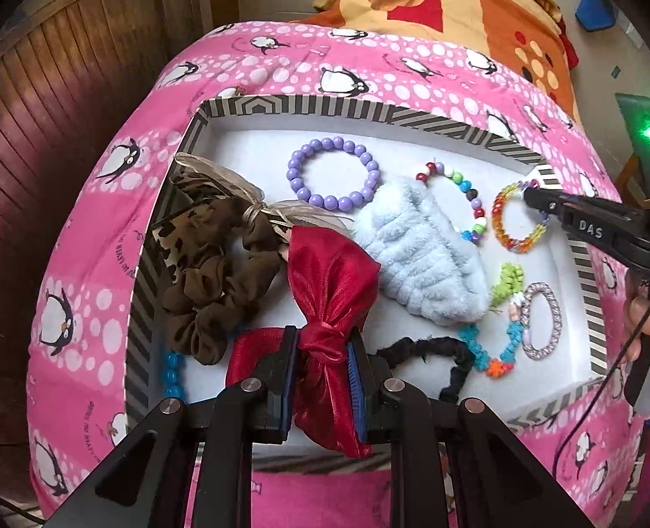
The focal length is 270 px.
The spot at (x=114, y=295) appears at a camera distance of 132 mm.
The z-distance from the camera to the black scrunchie near (x=433, y=349) is 132 mm.
When the gauzy leopard-print bow near (x=224, y=179) and the tray near (x=369, y=113) are compared by camera distance, the farther is the tray.
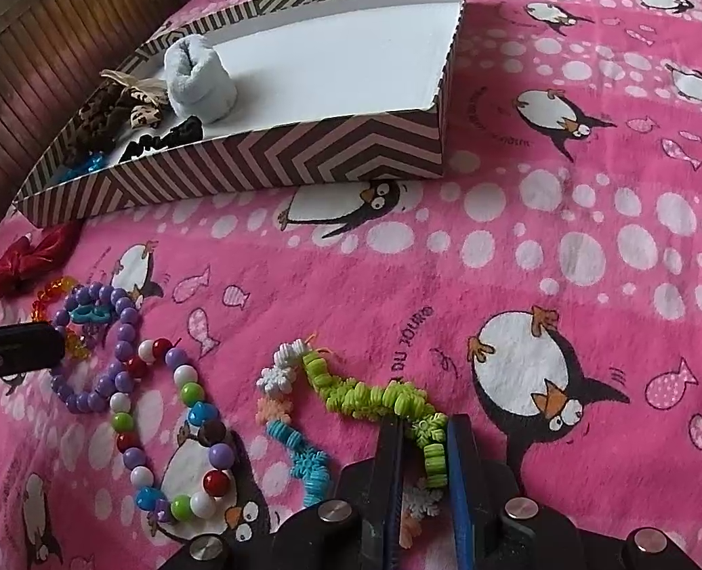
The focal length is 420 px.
The spot at (x=576, y=205) appears at a camera distance of 148 mm.
The z-distance from the camera to the spot at (x=551, y=342) is 122 mm.
When the spot at (x=592, y=506) and the spot at (x=409, y=32) are compared by camera distance, the farther is the spot at (x=409, y=32).
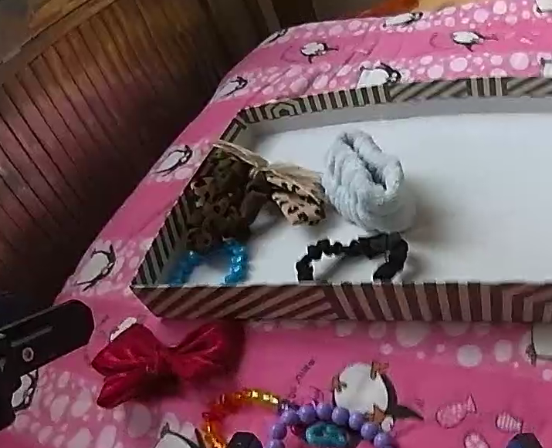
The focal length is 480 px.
The spot at (x=487, y=55) appears at a camera distance of 431 mm.
The z-distance from the camera to the leopard scrunchie near (x=225, y=194) is 377 mm.
When the red bow near (x=164, y=356) and the spot at (x=15, y=244) are compared by camera distance, the farther is the spot at (x=15, y=244).
